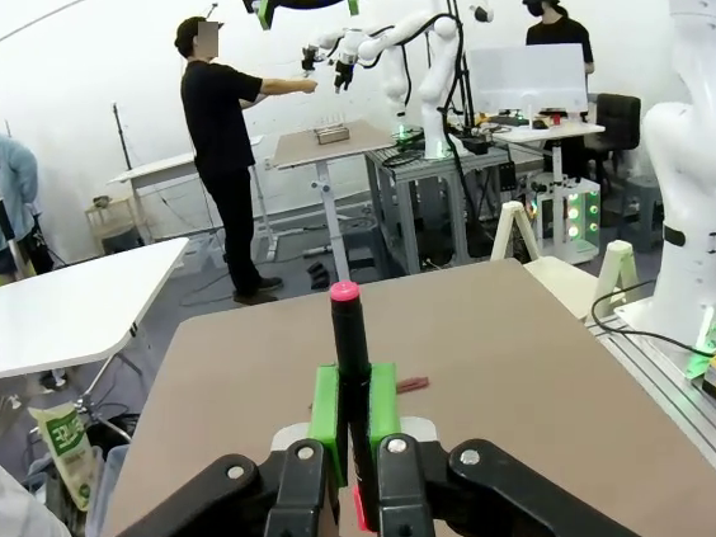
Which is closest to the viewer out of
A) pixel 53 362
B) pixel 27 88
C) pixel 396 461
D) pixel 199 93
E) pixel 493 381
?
pixel 396 461

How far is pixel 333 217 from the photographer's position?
2308 mm

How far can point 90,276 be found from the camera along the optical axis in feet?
3.559

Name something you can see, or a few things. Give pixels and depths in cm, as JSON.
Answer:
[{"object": "black pen", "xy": [351, 337], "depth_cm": 15.1}]

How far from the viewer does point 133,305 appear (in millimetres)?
862

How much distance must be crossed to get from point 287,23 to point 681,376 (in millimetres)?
3892

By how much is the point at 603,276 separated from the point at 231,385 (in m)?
0.747

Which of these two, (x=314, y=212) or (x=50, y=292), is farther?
(x=314, y=212)

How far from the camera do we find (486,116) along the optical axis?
2.726m

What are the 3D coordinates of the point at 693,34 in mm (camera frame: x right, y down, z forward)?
(459, -319, 449)

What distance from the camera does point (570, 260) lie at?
8.211 feet

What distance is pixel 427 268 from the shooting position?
8.071ft

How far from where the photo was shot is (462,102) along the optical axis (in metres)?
2.756

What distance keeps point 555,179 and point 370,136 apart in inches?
41.99

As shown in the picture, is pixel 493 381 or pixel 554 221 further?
pixel 554 221

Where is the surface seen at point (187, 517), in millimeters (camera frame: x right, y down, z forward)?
(-40, 59, 93)

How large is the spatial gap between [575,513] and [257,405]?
49.5 centimetres

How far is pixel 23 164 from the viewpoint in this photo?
1.953m
